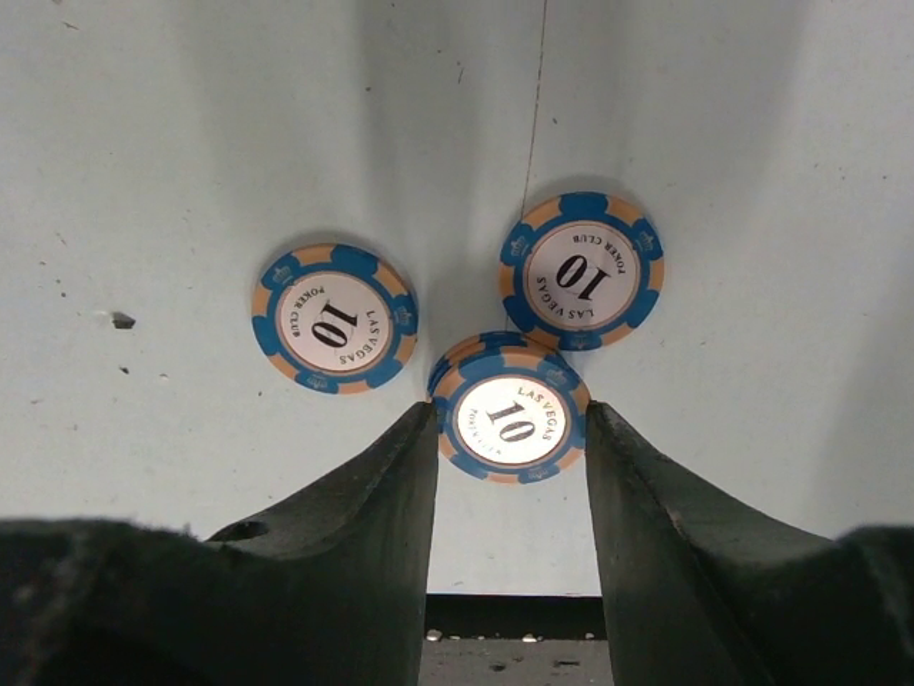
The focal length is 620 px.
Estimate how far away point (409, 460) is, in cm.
10.4
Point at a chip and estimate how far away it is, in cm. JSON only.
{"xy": [334, 306], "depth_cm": 14.8}
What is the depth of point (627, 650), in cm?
9.5
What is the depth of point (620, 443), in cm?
11.3
